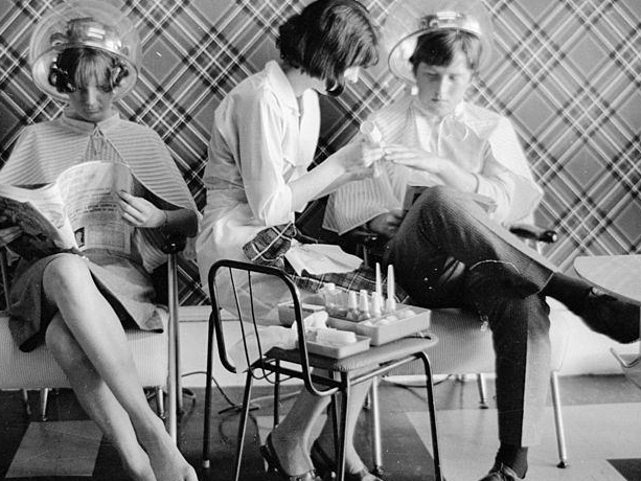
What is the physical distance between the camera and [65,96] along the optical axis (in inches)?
106

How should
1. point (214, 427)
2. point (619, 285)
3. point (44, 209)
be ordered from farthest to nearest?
point (214, 427) → point (44, 209) → point (619, 285)

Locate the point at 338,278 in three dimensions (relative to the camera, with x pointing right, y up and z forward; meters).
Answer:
(0.04, -0.10, 2.47)

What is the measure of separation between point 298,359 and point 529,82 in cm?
166

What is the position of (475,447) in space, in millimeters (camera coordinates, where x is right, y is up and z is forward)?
(430, -577, 2743)

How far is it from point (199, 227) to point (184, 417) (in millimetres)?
636

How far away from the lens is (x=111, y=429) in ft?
7.70

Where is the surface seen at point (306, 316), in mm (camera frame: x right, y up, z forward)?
(-31, -167, 2127)

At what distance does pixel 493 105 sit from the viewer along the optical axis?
3.26m

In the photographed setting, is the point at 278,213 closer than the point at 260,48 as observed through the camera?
Yes

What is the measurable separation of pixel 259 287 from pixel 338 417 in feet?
1.21

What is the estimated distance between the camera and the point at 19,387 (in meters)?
2.38

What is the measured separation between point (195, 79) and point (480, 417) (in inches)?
54.7

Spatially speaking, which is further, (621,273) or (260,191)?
(260,191)

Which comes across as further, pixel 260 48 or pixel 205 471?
pixel 260 48

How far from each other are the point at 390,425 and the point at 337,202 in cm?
68

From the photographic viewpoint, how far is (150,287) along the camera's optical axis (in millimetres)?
2612

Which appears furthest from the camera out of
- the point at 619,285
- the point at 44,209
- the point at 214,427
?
the point at 214,427

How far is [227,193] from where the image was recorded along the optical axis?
101 inches

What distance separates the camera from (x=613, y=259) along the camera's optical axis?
1.91 meters

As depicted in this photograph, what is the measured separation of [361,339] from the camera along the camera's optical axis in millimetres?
2045

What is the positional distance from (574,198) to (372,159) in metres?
1.17

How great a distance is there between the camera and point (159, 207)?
9.09 feet
